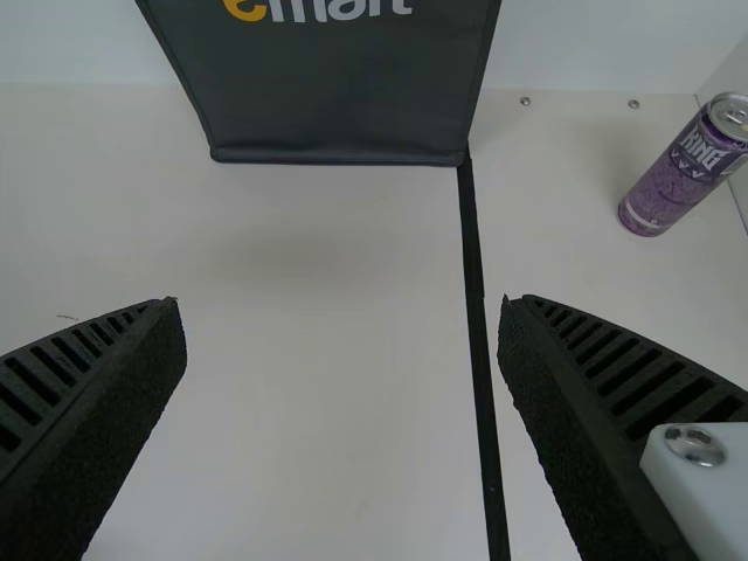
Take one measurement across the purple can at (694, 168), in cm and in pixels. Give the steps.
Real size ≈ 5.4 cm
Edges: (668, 146), (715, 186)
Size in pixels = √((715 - 668)² + (186 - 146)²) = 62 px
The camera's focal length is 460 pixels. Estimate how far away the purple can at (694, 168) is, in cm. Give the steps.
Depth = focal length · real size / size in pixels = 460 · 5.4 / 62 = 40.1 cm
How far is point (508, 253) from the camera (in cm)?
49.2
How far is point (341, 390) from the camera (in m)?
0.427
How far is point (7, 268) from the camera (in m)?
0.474
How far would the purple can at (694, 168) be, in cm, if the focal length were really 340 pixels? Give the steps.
Depth = focal length · real size / size in pixels = 340 · 5.4 / 62 = 29.6 cm
